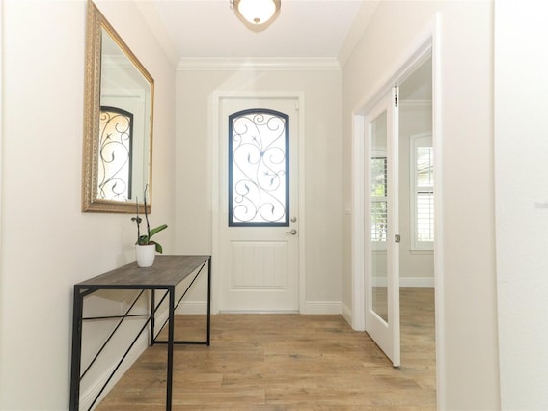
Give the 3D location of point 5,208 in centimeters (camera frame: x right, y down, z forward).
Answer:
(-97, 1, 107)

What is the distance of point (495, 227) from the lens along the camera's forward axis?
1.19m

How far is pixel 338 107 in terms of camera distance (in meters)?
3.33

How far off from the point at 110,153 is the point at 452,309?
2016mm

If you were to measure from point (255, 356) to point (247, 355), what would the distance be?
61 millimetres

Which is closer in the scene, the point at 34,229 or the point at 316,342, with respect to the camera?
the point at 34,229

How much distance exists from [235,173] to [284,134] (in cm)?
68

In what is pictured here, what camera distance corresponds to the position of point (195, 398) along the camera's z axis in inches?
69.4

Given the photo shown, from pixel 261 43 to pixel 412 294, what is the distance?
3569 millimetres

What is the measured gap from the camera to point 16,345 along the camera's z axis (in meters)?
1.13

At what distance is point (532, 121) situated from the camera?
105 centimetres

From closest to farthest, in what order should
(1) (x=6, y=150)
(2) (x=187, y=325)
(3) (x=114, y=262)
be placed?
(1) (x=6, y=150) → (3) (x=114, y=262) → (2) (x=187, y=325)

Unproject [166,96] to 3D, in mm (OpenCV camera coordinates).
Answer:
(-1062, -1068, 2964)

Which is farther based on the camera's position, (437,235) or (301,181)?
(301,181)

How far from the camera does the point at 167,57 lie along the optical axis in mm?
2965

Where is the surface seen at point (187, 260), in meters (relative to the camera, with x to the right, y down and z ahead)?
(-0.65, 0.41, 2.26)

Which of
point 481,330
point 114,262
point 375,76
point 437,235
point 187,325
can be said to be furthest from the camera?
point 187,325

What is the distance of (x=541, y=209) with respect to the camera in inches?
40.0

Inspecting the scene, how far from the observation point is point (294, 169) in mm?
3312

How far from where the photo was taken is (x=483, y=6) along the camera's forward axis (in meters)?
1.23

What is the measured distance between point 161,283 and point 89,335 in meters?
0.54

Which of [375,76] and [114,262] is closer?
[114,262]

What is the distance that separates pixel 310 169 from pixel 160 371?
2.28 metres
